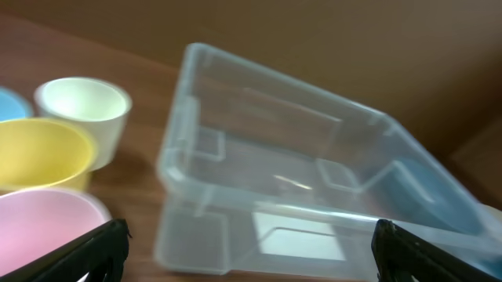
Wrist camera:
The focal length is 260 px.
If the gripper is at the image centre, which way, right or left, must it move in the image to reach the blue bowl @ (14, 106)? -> left
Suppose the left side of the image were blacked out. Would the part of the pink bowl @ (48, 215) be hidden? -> yes
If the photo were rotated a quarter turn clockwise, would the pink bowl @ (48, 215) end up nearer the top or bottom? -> top
